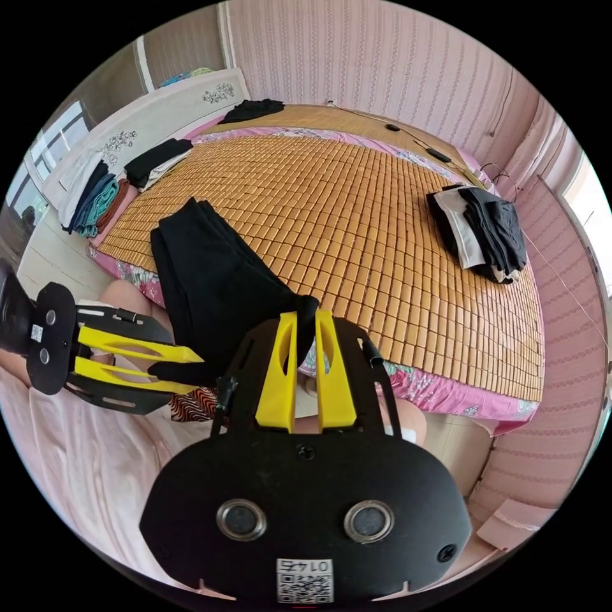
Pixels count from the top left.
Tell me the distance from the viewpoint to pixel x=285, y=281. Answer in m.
0.337 meters.
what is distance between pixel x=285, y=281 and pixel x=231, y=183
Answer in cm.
43.8 centimeters.
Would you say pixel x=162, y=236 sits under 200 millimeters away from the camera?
No.
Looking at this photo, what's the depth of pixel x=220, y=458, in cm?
4.1 centimeters.
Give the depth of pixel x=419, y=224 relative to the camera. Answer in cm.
40.0 centimeters.
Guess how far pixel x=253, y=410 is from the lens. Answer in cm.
6.1 centimeters.
